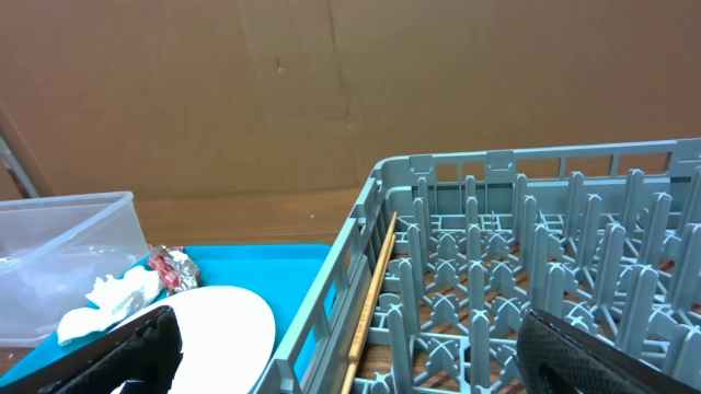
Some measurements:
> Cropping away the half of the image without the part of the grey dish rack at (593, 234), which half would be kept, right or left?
right
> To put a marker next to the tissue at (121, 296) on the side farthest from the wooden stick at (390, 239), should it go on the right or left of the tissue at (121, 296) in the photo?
left
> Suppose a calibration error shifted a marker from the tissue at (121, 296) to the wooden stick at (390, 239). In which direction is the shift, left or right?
right
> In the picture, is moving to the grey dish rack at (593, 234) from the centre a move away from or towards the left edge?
away from
